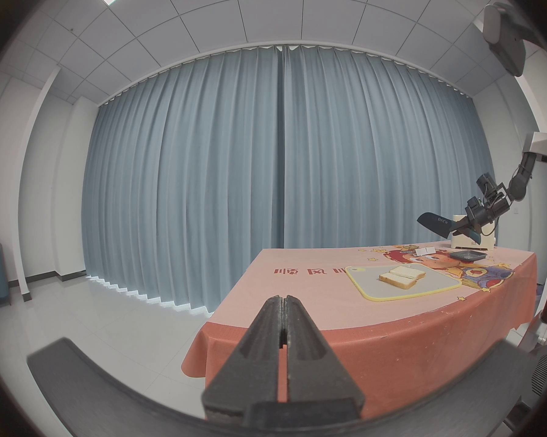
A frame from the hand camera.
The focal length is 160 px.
### depth from camera for point [183, 212]
In feet, please.
4.3

### how far is it point [383, 174] to point [193, 104]
In feet, please.
6.3

### Is point [383, 174] at less than 8.6 ft from the camera? Answer yes or no.
yes

### What's the range from the camera to point [193, 104] (feet)?
4.2

